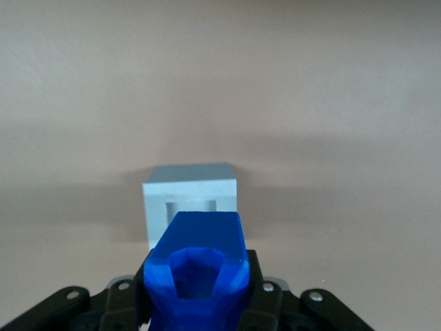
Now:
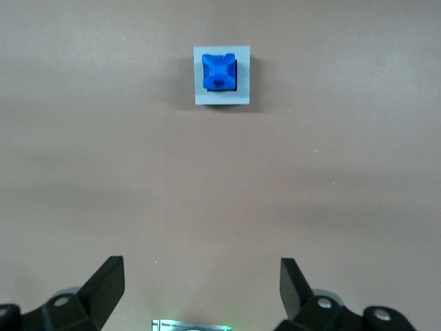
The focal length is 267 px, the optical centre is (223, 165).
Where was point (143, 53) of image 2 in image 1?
[69, 165]
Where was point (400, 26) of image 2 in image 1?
[431, 122]
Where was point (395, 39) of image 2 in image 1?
[425, 138]
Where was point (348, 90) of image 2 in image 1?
[367, 203]
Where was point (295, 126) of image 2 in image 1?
[298, 252]
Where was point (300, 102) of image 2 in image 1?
[305, 222]
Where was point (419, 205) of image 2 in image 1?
out of view
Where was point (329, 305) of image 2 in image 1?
on the gripper
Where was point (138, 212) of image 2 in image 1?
out of view
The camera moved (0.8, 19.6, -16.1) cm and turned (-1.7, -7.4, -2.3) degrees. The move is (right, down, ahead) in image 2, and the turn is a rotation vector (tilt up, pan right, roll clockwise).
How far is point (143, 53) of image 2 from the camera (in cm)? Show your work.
Same point in image 1: (69, 165)
Lens distortion: small
Without the rotation = (69, 165) rotated by (1.7, 7.4, 2.3) degrees = (112, 152)
Parallax in y = 152 - 53 = 99 px
Pixels from centre = 152 - 165 = -13 px
Depth = (focal length * move down - pixels from centre * move ahead) / parallax = (267 * 19.6 - (-13) * (-16.1)) / 99 = (5233.2 - 209.3) / 99 = 5023.9 / 99 = 50.7 cm
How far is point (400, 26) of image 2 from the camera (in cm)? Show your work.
Same point in image 1: (431, 122)
Lens distortion: small
Without the rotation = (431, 122) rotated by (1.7, 7.4, 2.3) degrees = (496, 118)
Parallax in x = 496 - 400 = 96 px
Pixels from centre = 496 - 223 = 273 px
Depth = (focal length * move right - pixels from centre * move ahead) / parallax = (267 * 0.8 - 273 * (-16.1)) / 96 = (213.6 - (-4395.3)) / 96 = 4608.9 / 96 = 48.0 cm
